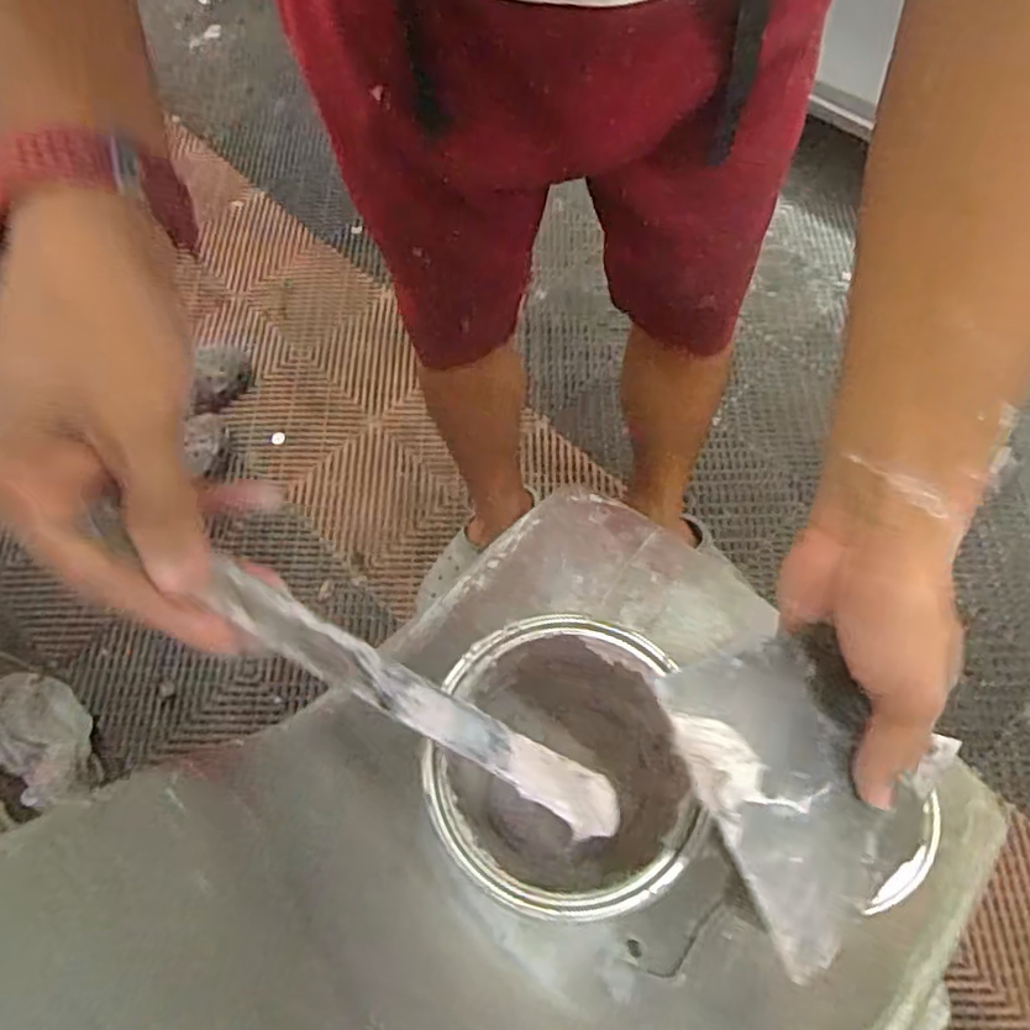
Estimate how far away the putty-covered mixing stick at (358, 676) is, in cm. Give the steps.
Endpoints: (93, 515), (616, 824)
Physical size: about 27.2 cm
Apparent size = sqrt((616 - 93)^2 + (824 - 515)^2) = 607 px
Focal length: about 720 px
Depth = focal length * physical size / apparent size = 720 * 27.2 / 607 = 32.3 cm
